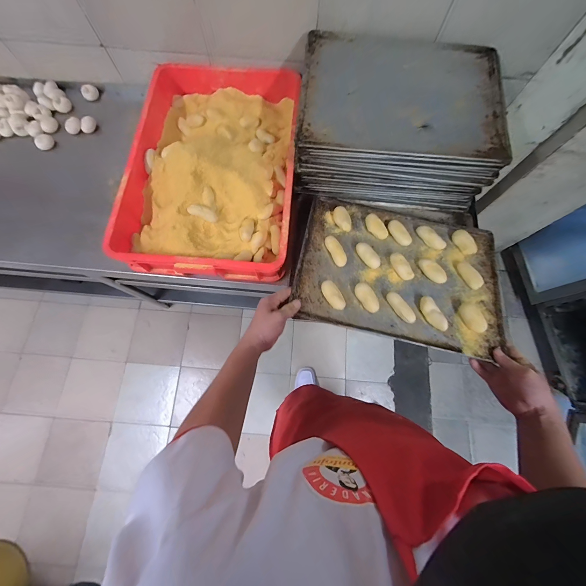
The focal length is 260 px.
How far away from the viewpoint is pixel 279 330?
0.497 m

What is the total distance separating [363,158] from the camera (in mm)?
605

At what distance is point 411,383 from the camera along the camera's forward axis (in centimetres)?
143.6

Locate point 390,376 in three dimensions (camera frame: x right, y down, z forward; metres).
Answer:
(0.543, 0.467, 1.448)

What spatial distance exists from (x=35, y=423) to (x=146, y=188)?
5.058 feet

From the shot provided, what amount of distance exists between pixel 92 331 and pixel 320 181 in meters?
1.558

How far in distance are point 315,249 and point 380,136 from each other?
1.023 ft

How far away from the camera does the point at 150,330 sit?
1495mm

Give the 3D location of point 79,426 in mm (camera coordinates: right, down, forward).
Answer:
(-1142, 714, 1387)

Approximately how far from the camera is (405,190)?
685 mm

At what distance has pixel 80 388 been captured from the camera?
143.6 centimetres

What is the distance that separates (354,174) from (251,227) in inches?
11.37

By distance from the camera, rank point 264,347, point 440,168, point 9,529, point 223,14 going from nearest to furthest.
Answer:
point 264,347, point 440,168, point 223,14, point 9,529

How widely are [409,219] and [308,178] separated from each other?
11.07 inches

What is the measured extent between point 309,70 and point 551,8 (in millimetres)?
597

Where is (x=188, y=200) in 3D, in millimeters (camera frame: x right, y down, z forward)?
(-257, -227, 641)

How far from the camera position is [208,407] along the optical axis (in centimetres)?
41.0

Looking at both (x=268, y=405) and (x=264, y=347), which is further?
(x=268, y=405)

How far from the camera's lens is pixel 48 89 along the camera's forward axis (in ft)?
2.795

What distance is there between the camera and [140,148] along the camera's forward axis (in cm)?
68.9

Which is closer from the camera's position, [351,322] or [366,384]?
[351,322]

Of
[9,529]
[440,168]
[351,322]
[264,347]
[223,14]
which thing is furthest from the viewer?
[9,529]

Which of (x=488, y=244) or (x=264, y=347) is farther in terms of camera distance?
(x=488, y=244)
